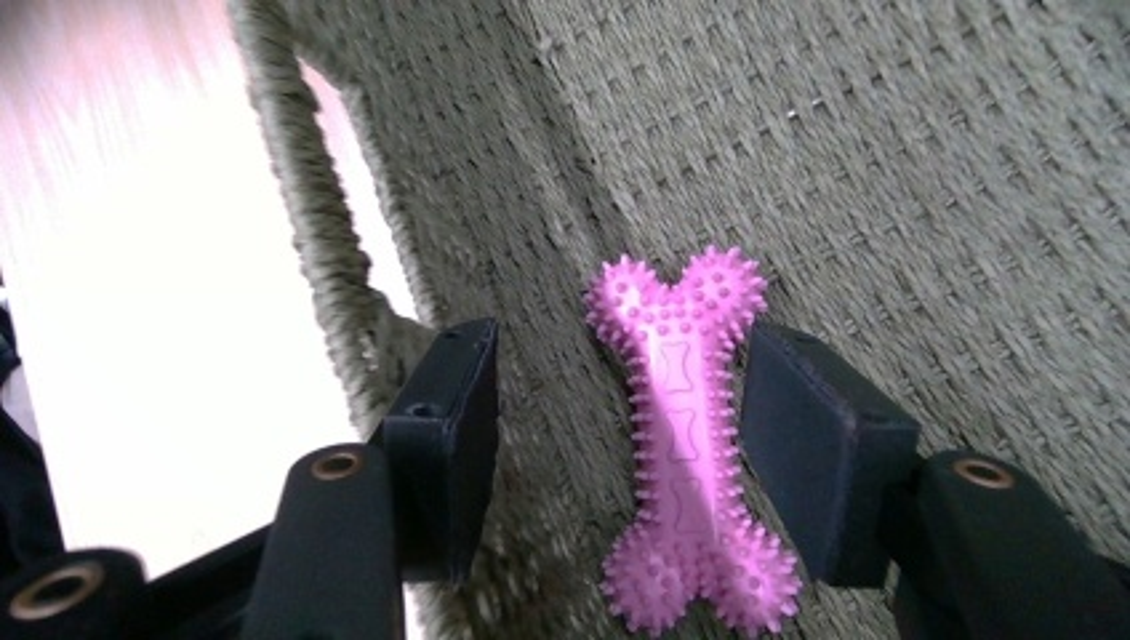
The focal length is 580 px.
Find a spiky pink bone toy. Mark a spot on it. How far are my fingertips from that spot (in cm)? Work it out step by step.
Where the fingertips would meet: pixel (609, 353), depth ≈ 11.2 cm
Spiky pink bone toy: pixel (686, 433), depth ≈ 16.9 cm
Ahead = object depth − fingertip depth = 16.9 − 11.2 = 5.7 cm
Right of the fingertips ≈ 2.7 cm
Down from the fingertips ≈ 2.7 cm
Distance = √(ahead² + right² + down²) = √(5.7² + 2.7² + 2.7²) = 6.9 cm
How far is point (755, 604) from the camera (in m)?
0.160
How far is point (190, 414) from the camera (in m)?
0.258
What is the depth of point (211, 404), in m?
0.256
